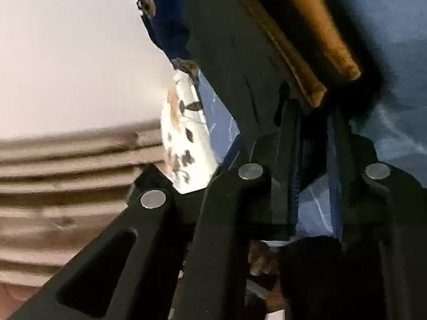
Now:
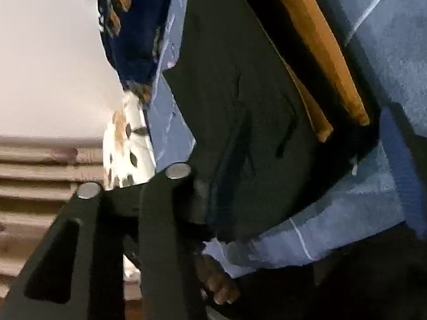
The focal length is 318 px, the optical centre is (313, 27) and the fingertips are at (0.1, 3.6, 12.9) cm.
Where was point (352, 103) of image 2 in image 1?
[338, 54]
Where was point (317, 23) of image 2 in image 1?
out of view
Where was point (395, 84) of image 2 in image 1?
[379, 26]
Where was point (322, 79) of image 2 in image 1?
[307, 31]
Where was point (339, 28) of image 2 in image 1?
out of view
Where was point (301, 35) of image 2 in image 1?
out of view
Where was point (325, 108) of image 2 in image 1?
[314, 66]
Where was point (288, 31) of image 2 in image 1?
out of view
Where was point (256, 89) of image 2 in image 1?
[245, 54]
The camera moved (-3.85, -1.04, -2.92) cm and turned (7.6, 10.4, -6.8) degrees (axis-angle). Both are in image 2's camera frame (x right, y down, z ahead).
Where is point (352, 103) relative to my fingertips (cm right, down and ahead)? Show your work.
In image 1: (338, 54)
Lens distortion: small
Without the rotation = (338, 54) rotated by (-7.6, -10.4, 6.8) degrees = (274, 97)
Disparity in x = 274 - 352 = -78 px
Pixels from centre = 274 - 313 = -39 px
Depth = (focal length × move right - pixels from centre × move ahead) / disparity = (318 × (-3.85) - (-39) × (-2.92)) / (-78) = (-1224.3 - 113.88) / (-78) = -1338.18 / (-78) = 17.2 cm
Right of the camera = (x - centre x) × depth / focal length = (352 - 313) × 17.2 / 318 = 2.1 cm
Down from the camera = (y - centre y) × depth / focal length = (103 - 27) × 17.2 / 318 = 4.1 cm
Offset = (right, down, depth) - fingertips = (2.1, 4.1, 17.2) - (0.1, 3.6, 12.9) = (2.0, 0.5, 4.3) cm
Between the fingers? no
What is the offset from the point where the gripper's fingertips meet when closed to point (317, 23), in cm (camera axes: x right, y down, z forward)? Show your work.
In image 1: out of view, so can't triangulate
Depth by eye ≈ 18.3 cm
Right of the camera = (x - centre x) × depth / focal length = (317 - 313) × 18.3 / 318 = 0.2 cm
Down from the camera = (y - centre y) × depth / focal length = (23 - 27) × 18.3 / 318 = -0.2 cm
Offset = (right, down, depth) - fingertips = (0.2, -0.2, 18.3) - (0.1, 3.6, 12.9) = (0.1, -3.8, 5.4) cm
Between the fingers? no
